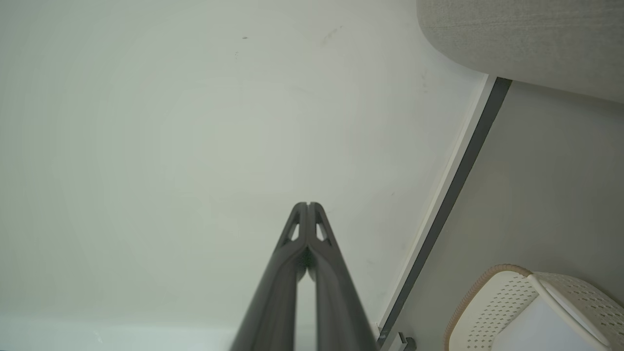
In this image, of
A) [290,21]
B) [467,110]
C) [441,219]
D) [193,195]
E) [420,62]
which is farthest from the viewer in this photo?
[441,219]

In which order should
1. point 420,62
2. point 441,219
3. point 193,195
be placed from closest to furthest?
point 420,62 < point 193,195 < point 441,219

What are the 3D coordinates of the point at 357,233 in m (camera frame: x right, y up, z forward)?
(0.144, -0.123, 0.750)

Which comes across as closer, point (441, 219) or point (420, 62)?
point (420, 62)

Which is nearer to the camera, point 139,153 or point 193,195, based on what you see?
point 139,153

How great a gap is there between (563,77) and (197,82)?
569mm

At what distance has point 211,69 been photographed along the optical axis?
19.12 inches

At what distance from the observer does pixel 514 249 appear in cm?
51.3

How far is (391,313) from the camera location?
0.98 metres

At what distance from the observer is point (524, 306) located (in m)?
0.44

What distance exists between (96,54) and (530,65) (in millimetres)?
701

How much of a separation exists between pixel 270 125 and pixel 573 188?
0.61 meters

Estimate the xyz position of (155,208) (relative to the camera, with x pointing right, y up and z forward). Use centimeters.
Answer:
(-43.4, -4.0, 65.4)

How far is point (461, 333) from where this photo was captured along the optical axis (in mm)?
492

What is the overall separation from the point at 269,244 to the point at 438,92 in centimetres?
61.5

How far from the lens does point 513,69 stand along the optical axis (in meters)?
0.25

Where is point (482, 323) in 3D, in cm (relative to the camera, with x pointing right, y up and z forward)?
(35.5, -26.8, 47.8)

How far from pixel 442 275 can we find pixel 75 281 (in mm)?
1221

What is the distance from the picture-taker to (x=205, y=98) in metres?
0.51

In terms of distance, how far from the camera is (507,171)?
543mm

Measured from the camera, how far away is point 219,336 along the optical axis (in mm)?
1007

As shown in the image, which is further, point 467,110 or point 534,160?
point 467,110

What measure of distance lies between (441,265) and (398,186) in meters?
0.32
